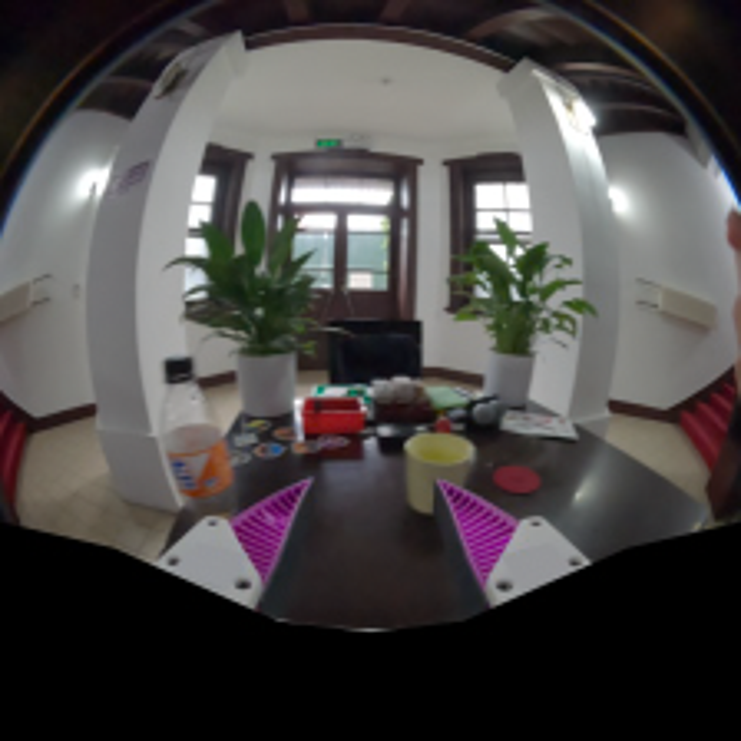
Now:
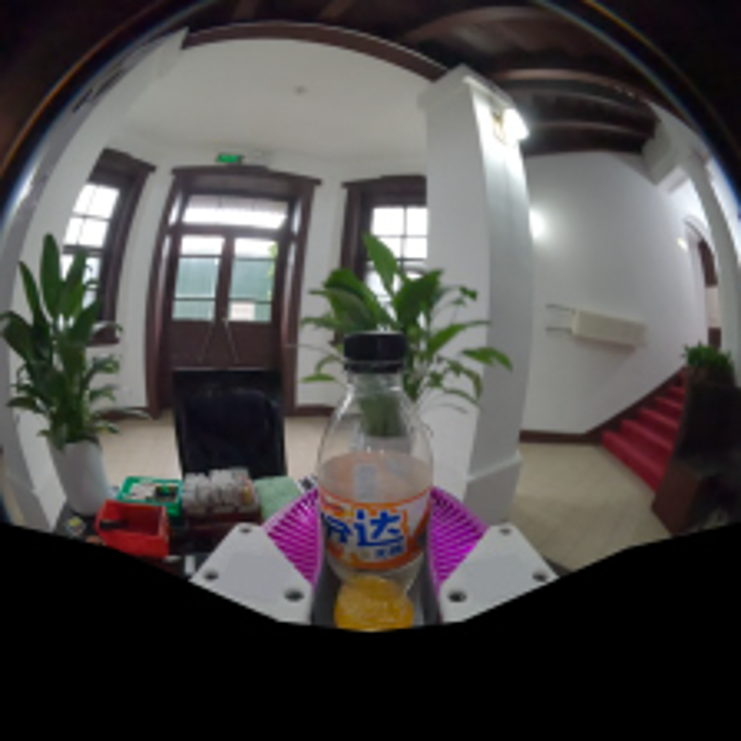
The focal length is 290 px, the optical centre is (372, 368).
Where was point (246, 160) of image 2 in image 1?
[346, 144]
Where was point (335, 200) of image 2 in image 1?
[439, 177]
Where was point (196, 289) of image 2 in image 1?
[314, 261]
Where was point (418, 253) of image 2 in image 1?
[523, 226]
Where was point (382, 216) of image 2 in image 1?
[483, 192]
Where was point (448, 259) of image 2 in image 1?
[549, 232]
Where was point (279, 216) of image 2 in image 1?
[386, 193]
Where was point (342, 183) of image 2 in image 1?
[442, 161]
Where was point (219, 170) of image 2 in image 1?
[321, 154]
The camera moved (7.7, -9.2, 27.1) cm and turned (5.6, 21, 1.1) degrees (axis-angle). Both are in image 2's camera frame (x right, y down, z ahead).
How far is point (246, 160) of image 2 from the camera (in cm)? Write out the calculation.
Same point in image 1: (346, 144)
Lens distortion: too large to triangulate
Estimated depth ≈ 262.9 cm
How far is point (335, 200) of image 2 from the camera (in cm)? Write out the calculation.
Same point in image 1: (439, 177)
Lens distortion: too large to triangulate
Estimated depth ≈ 324.8 cm
